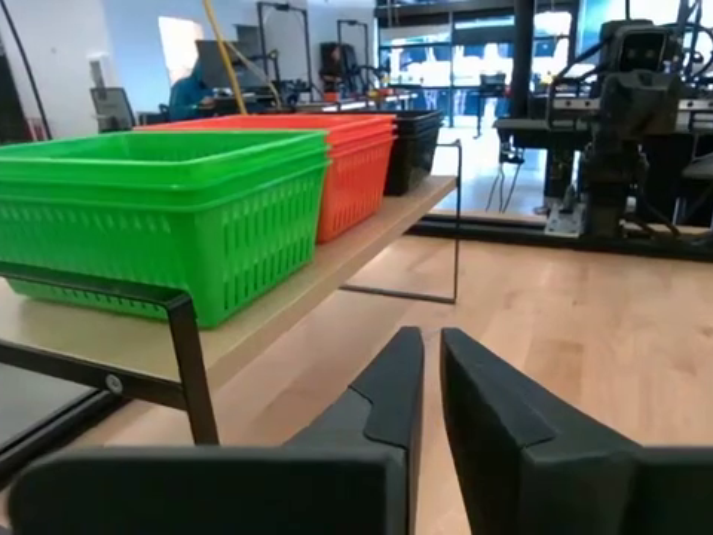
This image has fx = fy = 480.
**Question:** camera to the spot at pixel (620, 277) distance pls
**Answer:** 0.605 metres, roughly.

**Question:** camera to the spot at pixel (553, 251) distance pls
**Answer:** 0.702 metres, roughly.

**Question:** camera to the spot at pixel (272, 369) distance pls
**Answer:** 0.456 metres, roughly.

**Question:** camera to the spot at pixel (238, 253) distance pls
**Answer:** 0.219 metres, roughly.

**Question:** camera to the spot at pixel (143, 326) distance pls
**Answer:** 0.232 metres, roughly.

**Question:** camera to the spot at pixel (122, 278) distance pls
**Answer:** 0.221 metres, roughly.

